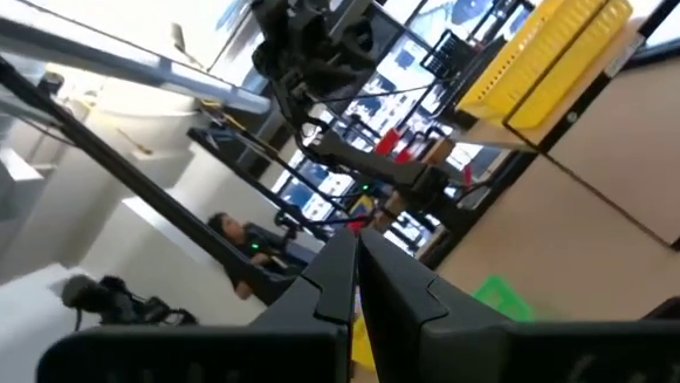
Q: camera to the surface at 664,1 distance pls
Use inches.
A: 11.7
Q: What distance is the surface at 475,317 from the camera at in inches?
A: 2.4
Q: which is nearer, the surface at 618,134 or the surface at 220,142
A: surface at 618,134
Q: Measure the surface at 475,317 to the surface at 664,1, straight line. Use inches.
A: 14.5
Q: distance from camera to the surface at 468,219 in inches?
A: 30.3
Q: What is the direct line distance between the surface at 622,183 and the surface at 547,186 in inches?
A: 6.2
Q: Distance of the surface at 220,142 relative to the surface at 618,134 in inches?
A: 129.2
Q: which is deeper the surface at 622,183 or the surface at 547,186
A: surface at 547,186
